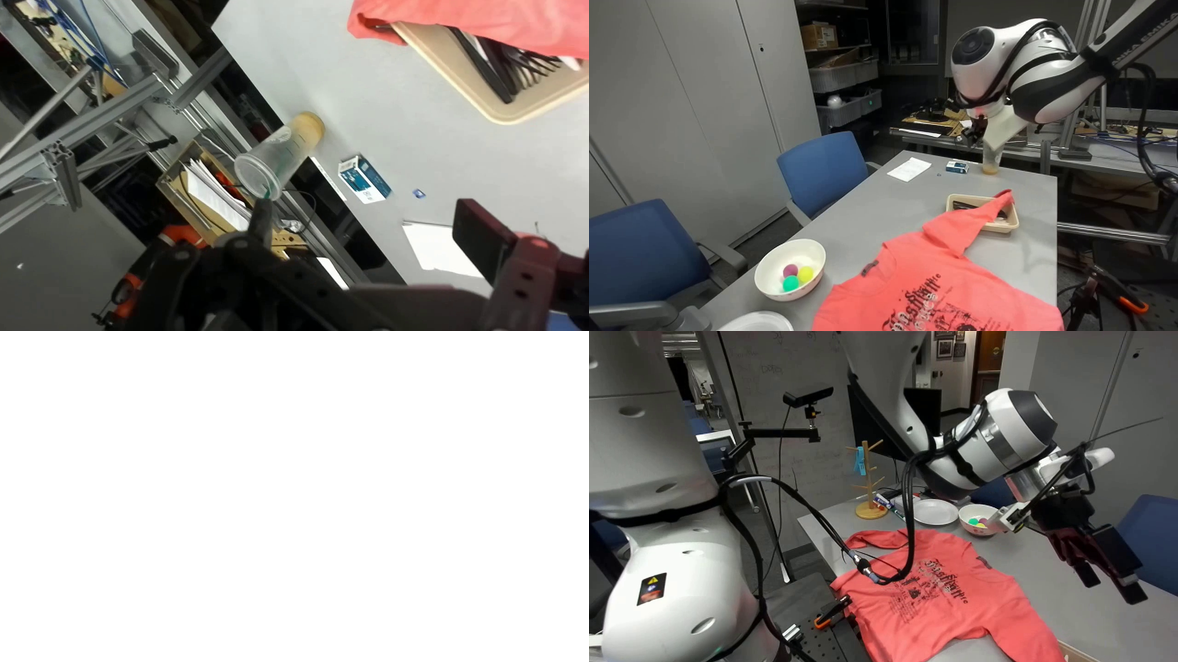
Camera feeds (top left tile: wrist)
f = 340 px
How far is it from the small blue box at (x=364, y=179) over to the plastic cup at (x=286, y=151)? In millimeters, please. A rough figure will do. Say it as you would aloud.
one hundred seventy-eight millimetres
The small blue box at (x=364, y=179), length end to end? In millimeters, please. A rough figure will do. Say it as you would aloud.
one hundred ten millimetres
